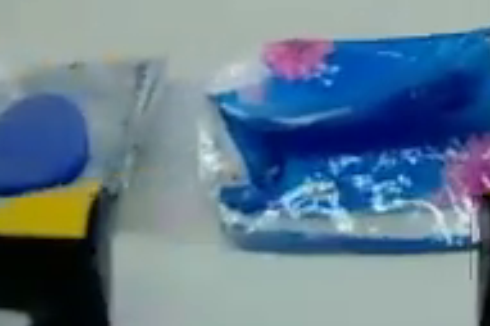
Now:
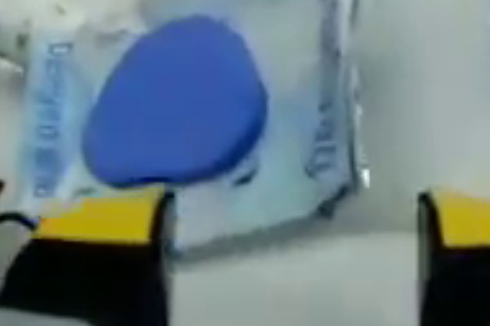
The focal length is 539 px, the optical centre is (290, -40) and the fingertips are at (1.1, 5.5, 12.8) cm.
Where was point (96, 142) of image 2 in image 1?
out of view
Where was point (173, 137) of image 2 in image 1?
[27, 166]
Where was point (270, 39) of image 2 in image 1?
[96, 118]
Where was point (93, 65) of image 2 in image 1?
out of view
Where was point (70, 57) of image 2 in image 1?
out of view
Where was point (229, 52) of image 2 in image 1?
[71, 121]
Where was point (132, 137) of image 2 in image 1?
[0, 165]
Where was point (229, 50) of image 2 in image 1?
[72, 120]
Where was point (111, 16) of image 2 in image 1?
out of view
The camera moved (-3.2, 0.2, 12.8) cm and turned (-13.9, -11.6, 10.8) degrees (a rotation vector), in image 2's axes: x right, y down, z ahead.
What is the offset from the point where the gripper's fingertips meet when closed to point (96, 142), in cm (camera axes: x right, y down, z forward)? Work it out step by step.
Same point in image 1: out of view, so can't triangulate
Depth by eye ≈ 23.4 cm
Right of the camera ≈ -9.2 cm
Down from the camera ≈ 8.7 cm
Offset = (right, down, depth) - fingertips = (-9.2, 8.7, 23.4) - (1.1, 5.5, 12.8) = (-10.3, 3.2, 10.6) cm
Between the fingers? no
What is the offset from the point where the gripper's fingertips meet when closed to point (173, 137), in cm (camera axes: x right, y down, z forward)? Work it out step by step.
Same point in image 1: (27, 166)
Lens distortion: too large to triangulate
Depth by eye ≈ 20.2 cm
Right of the camera ≈ -4.7 cm
Down from the camera ≈ 7.0 cm
Offset = (right, down, depth) - fingertips = (-4.7, 7.0, 20.2) - (1.1, 5.5, 12.8) = (-5.8, 1.5, 7.4) cm
Between the fingers? no
